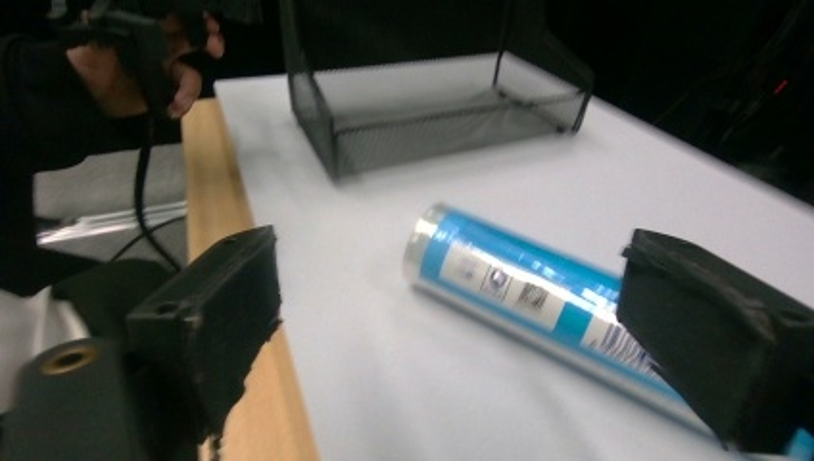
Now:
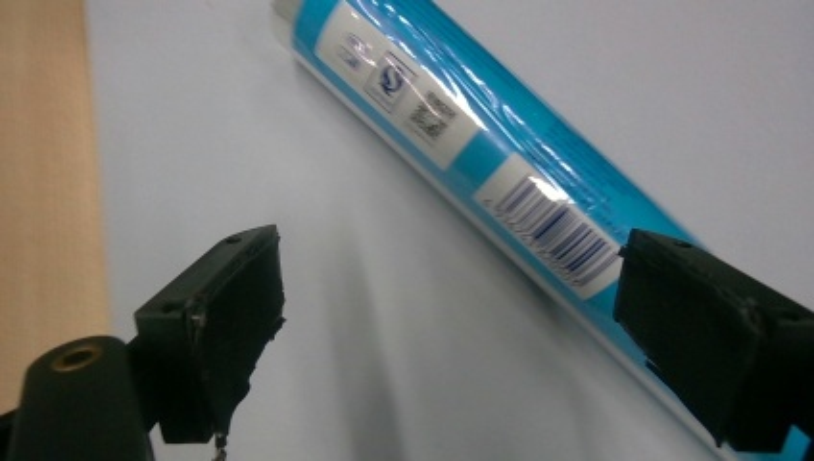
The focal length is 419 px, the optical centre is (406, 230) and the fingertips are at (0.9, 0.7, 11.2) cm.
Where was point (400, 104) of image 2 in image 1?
[509, 292]
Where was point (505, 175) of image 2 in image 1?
[598, 324]
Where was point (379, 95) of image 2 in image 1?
[491, 291]
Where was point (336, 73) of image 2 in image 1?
[456, 285]
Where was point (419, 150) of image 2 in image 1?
[529, 321]
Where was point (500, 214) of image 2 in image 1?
[605, 352]
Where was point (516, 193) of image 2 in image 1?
[611, 332]
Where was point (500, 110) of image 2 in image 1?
[577, 283]
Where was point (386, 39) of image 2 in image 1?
[490, 256]
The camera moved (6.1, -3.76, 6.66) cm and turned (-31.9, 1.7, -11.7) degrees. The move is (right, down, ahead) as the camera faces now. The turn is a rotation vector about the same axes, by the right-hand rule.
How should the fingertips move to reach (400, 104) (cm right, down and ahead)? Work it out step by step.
Match in image 1: (509, 292)
Lens distortion: small
Without the rotation = (509, 292) rotated by (31.9, -1.7, 11.7) degrees = (511, 71)
Parallax in x = 511 - 400 = 111 px
Pixels from centre = 511 - 406 = 105 px
Depth = (focal length * move right - pixels from centre * move ahead) / parallax = (419 * 6.1 - 105 * 6.66) / 111 = (2555.9 - 699.3) / 111 = 1856.6 / 111 = 16.7 cm
Right of the camera = (x - centre x) * depth / focal length = (400 - 406) * 16.7 / 419 = -0.2 cm
Down from the camera = (y - centre y) * depth / focal length = (104 - 230) * 16.7 / 419 = -5.0 cm
Offset = (right, down, depth) - fingertips = (-0.2, -5.0, 16.7) - (0.9, 0.7, 11.2) = (-1.1, -5.7, 5.5) cm
Between the fingers? no
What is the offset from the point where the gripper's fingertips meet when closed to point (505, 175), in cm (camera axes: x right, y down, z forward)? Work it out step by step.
Match in image 1: (598, 324)
Lens distortion: small
Without the rotation = (598, 324) rotated by (31.9, -1.7, 11.7) degrees = (586, 123)
Parallax in x = 586 - 505 = 81 px
Pixels from centre = 586 - 406 = 180 px
Depth = (focal length * move right - pixels from centre * move ahead) / parallax = (419 * 6.1 - 180 * 6.66) / 81 = (2555.9 - 1198.8) / 81 = 1357.1 / 81 = 16.8 cm
Right of the camera = (x - centre x) * depth / focal length = (505 - 406) * 16.8 / 419 = 4.0 cm
Down from the camera = (y - centre y) * depth / focal length = (175 - 230) * 16.8 / 419 = -2.2 cm
Offset = (right, down, depth) - fingertips = (4.0, -2.2, 16.8) - (0.9, 0.7, 11.2) = (3.1, -2.9, 5.6) cm
Between the fingers? no
